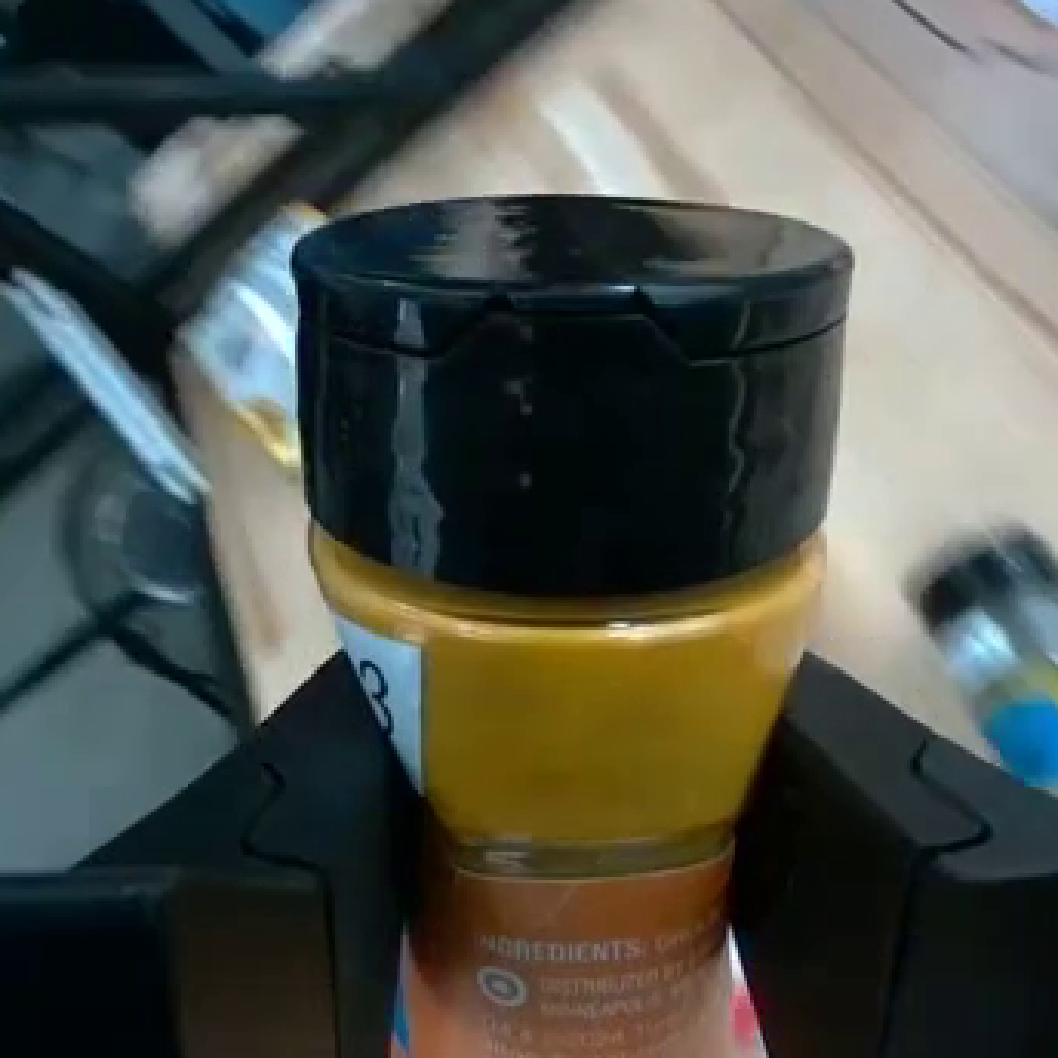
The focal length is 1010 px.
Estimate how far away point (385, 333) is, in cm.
6.5
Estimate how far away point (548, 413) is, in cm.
6.3
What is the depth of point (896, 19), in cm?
43.6
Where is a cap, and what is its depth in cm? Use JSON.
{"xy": [567, 349], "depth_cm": 6.2}
